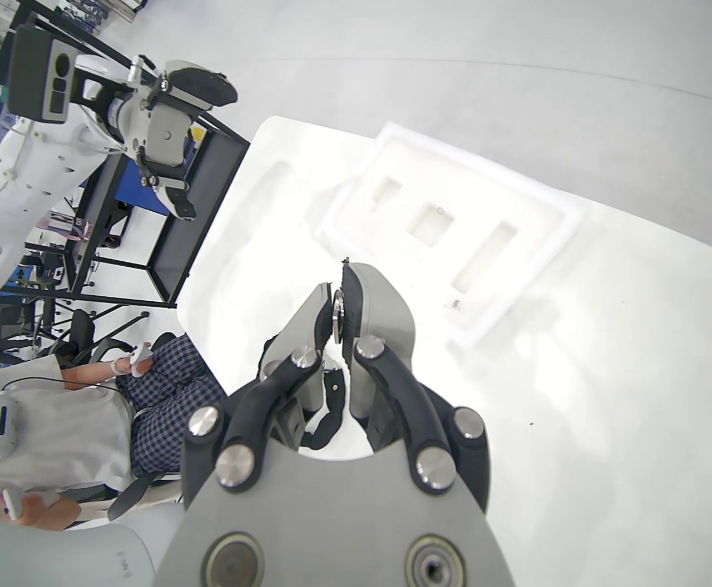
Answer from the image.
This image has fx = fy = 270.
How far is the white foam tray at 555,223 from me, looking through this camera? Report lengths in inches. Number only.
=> 11.7
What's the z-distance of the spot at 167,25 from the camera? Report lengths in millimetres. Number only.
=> 2986
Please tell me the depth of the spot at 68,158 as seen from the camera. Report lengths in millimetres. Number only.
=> 311
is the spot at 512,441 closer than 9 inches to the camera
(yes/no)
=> no
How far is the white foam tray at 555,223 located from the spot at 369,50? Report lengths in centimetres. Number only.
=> 150.6
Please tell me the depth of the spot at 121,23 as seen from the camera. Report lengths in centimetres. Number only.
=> 354.1
